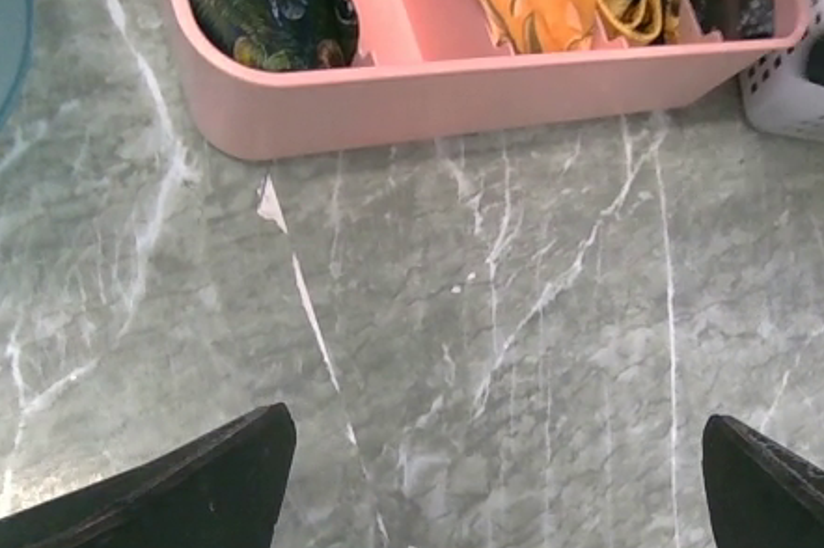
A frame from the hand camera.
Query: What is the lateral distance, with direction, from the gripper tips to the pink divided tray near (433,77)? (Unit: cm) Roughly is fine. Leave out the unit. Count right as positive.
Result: -3
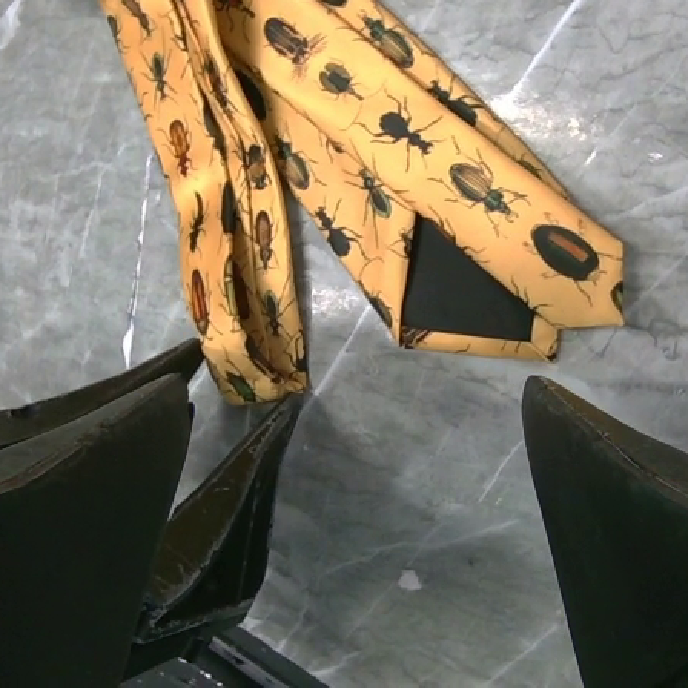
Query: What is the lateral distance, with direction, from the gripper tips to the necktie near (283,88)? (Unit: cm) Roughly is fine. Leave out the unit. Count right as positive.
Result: -3
